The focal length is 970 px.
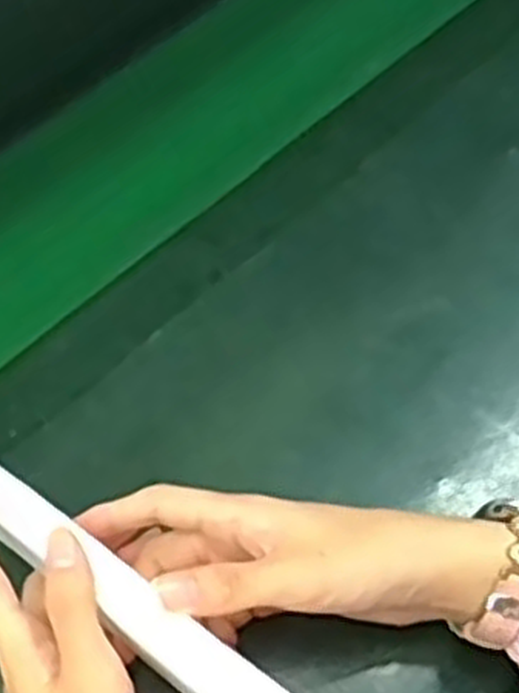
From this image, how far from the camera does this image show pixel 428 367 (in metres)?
0.502

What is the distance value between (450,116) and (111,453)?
0.941 ft

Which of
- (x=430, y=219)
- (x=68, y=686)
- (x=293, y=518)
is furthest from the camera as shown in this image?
(x=430, y=219)

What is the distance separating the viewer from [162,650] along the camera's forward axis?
0.346 meters

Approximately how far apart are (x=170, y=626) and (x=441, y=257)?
0.883 feet

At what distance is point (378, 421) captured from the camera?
1.599 ft

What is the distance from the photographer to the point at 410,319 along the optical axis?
1.691 feet

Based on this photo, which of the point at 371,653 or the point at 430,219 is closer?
the point at 371,653

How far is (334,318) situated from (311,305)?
0.045 ft

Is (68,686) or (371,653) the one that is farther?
(371,653)

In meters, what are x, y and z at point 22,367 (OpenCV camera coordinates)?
(-0.122, 0.011, 0.493)

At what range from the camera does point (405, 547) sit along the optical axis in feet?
1.245

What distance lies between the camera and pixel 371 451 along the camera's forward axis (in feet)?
1.571

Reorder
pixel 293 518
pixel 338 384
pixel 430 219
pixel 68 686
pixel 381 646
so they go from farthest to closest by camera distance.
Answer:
pixel 430 219
pixel 338 384
pixel 381 646
pixel 293 518
pixel 68 686

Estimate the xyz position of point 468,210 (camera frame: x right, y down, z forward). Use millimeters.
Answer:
(114, -75, 551)

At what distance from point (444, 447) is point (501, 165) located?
0.180 metres

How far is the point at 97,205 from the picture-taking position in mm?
561

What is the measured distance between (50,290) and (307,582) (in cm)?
27.4

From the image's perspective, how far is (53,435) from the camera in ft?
1.548

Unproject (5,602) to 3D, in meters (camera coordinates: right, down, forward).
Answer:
(-0.098, 0.099, 0.365)

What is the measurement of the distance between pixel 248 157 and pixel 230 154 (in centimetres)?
1.1

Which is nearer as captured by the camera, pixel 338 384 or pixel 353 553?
pixel 353 553

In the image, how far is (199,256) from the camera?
532mm
